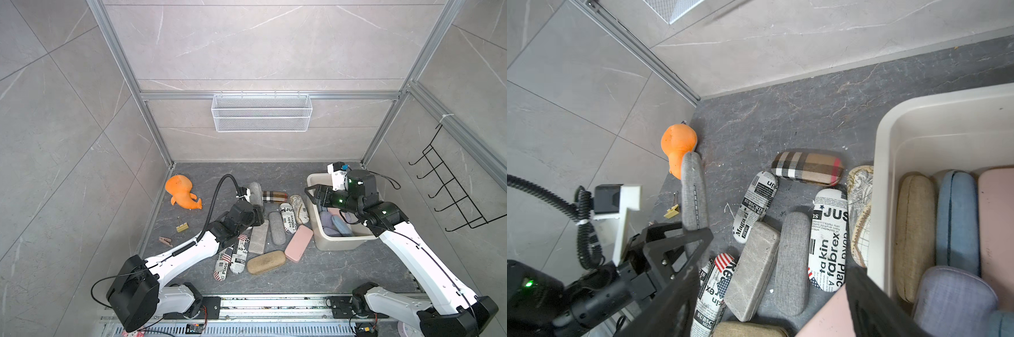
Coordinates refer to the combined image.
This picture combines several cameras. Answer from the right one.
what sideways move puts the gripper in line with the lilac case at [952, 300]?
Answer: Right by 17.7 centimeters
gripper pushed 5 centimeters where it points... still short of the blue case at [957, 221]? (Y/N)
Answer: Y
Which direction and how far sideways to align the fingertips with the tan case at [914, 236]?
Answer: Right by 17.7 centimeters
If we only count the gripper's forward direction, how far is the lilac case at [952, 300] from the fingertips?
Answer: About 5.6 centimeters
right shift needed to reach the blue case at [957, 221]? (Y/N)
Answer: Y
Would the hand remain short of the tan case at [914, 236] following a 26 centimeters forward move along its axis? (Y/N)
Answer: N
